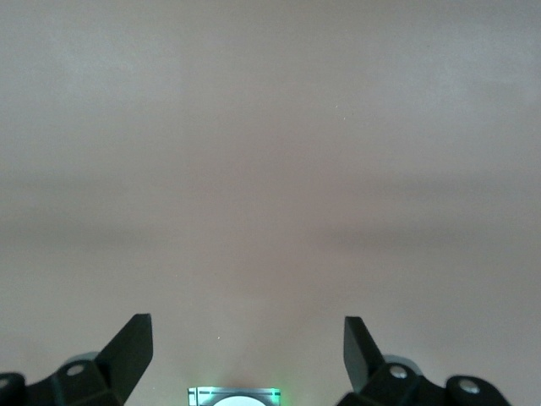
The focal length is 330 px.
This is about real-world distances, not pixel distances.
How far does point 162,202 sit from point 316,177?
27.0cm

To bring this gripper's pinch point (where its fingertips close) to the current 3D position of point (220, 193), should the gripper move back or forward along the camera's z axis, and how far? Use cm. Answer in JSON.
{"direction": "forward", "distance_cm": 40.1}

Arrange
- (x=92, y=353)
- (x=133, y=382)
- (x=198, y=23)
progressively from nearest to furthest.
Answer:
(x=133, y=382) → (x=198, y=23) → (x=92, y=353)

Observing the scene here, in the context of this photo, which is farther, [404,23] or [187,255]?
[187,255]

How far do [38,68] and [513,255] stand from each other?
2.863ft

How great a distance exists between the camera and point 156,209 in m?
0.57

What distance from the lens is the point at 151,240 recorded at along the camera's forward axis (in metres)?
0.59

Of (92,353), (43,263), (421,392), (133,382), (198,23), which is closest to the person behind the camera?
(421,392)

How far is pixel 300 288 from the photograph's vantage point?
61.7cm

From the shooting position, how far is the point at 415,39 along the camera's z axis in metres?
0.50

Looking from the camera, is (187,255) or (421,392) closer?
(421,392)

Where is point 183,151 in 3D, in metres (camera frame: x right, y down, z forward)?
(-0.149, -0.087, 0.545)

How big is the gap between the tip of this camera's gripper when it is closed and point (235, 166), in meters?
0.41

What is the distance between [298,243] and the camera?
0.59 m

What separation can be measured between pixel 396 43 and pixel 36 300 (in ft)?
2.57

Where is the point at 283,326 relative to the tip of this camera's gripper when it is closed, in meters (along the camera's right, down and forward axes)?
(0.032, 0.179, 0.475)

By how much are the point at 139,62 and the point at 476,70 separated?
0.53 m

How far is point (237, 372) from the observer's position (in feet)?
2.20

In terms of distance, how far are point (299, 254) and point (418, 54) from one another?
38.1 centimetres

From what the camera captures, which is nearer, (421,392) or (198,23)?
(421,392)

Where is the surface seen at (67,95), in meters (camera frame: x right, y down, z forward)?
(-0.328, -0.174, 0.517)

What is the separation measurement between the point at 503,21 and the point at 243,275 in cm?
58.7

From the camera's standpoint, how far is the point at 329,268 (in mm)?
605

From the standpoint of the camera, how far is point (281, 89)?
0.52 meters

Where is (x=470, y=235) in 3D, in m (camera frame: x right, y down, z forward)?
(0.359, 0.057, 0.590)

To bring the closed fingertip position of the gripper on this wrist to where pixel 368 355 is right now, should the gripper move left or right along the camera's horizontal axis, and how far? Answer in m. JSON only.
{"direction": "right", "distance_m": 0.045}

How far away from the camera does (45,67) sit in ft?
1.66
